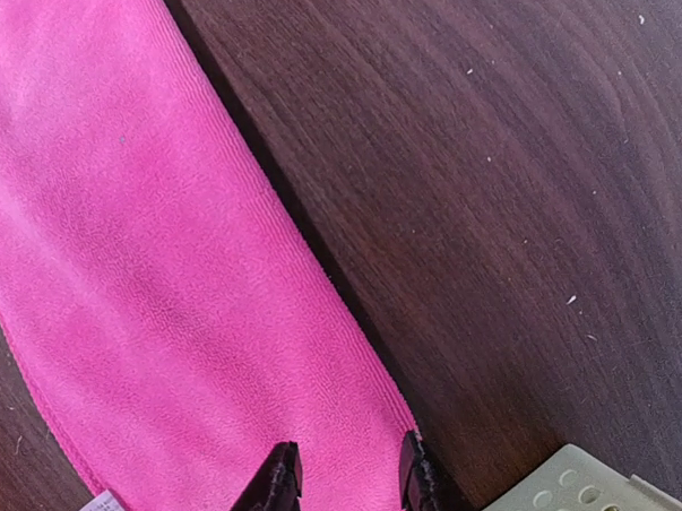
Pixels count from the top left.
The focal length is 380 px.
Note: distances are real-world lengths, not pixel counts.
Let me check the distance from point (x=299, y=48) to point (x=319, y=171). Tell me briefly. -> ~51 mm
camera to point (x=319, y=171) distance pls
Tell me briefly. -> Approximately 136 mm.
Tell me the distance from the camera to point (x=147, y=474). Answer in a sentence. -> It's about 131 mm away.
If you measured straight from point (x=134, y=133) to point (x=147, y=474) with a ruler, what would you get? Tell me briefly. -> Approximately 140 mm.
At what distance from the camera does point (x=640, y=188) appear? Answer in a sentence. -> Point (x=640, y=188) sits about 147 mm away.
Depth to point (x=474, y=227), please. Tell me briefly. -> Approximately 141 mm.
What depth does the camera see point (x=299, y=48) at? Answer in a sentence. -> The camera is 134 mm from point (x=299, y=48).
